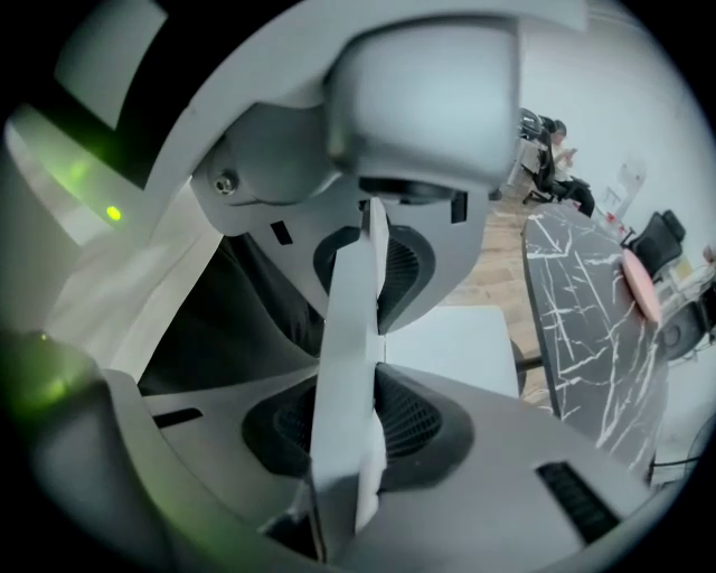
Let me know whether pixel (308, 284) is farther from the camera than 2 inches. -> Yes.
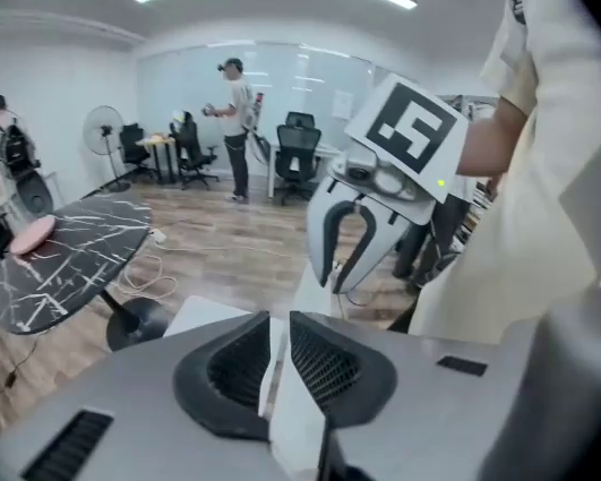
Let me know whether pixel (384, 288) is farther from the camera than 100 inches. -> No.
